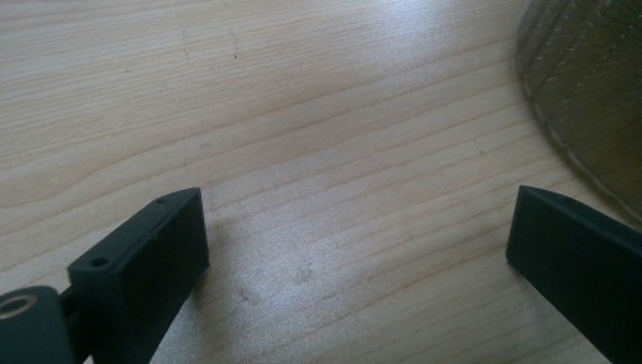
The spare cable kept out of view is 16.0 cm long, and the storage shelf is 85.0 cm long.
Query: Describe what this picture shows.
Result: A light wood-grain surface is seen between two black gripper fingers, with part of a brownish ribbed object at the upper right.
Query: How far off is the ribbed bin wall at pixel (591, 91) from whoever took this picture (mm)? Reply in plain English.
Result: Looks like 101mm.
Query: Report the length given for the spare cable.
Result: The spare cable is given as 16.0 cm long.
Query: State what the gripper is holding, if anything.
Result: The gripper is not holding anything; its fingers are open.
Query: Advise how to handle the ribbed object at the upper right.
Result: Move the gripper so its fingers line up with the object's edge, then close them gently.
